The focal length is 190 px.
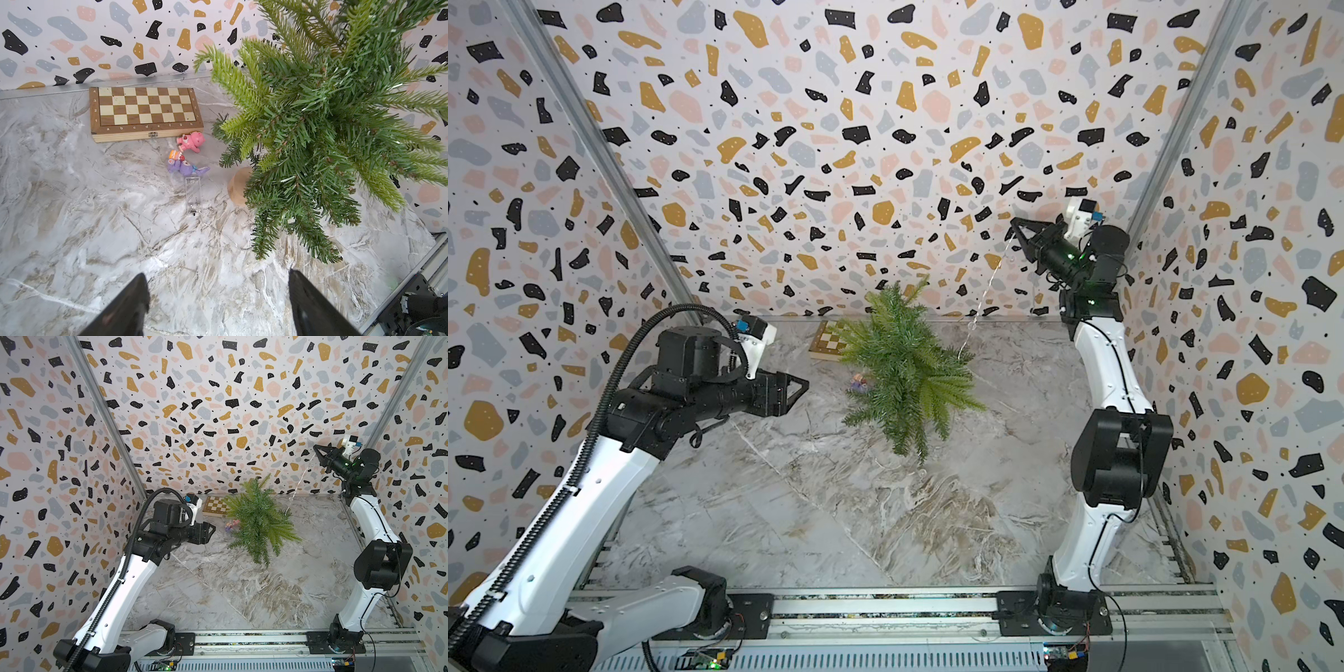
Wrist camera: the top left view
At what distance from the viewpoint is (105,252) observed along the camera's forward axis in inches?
12.84

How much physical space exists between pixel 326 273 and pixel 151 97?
562 millimetres

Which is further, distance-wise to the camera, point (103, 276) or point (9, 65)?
point (9, 65)

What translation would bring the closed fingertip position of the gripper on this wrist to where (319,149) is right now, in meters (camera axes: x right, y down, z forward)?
(0.098, -0.071, 0.100)

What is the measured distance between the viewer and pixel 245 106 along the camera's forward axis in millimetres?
183

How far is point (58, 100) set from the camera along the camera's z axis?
41.7 centimetres

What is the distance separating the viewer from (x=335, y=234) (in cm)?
47.9

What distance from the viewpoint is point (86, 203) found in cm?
35.0

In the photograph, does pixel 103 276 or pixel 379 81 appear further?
pixel 103 276

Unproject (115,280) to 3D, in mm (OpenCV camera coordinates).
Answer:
(-187, 181, 314)

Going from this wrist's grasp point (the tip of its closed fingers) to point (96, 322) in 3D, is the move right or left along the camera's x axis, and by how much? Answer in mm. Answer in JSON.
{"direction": "left", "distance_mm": 43}

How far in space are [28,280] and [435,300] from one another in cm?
76.6

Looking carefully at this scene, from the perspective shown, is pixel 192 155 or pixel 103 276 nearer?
pixel 103 276

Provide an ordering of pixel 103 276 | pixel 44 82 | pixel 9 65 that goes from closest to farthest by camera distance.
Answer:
pixel 103 276 < pixel 9 65 < pixel 44 82

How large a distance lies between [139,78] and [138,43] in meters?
0.085

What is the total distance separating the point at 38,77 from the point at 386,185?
25.77 inches

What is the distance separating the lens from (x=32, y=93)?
0.411m

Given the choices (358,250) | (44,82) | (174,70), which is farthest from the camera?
(174,70)

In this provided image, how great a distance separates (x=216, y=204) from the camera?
1.386ft

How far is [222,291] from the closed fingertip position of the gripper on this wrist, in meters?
0.309

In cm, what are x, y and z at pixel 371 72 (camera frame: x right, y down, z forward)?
(13.5, -8.1, 17.7)

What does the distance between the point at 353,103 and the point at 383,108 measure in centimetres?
3.5

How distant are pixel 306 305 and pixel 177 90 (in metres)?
0.498

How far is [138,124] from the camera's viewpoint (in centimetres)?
41.6

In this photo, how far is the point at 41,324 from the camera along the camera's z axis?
0.266 meters

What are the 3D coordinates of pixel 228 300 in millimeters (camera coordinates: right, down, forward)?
(8, 236, 349)

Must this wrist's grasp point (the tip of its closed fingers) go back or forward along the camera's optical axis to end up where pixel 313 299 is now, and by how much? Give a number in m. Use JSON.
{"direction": "back", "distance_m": 0.022}
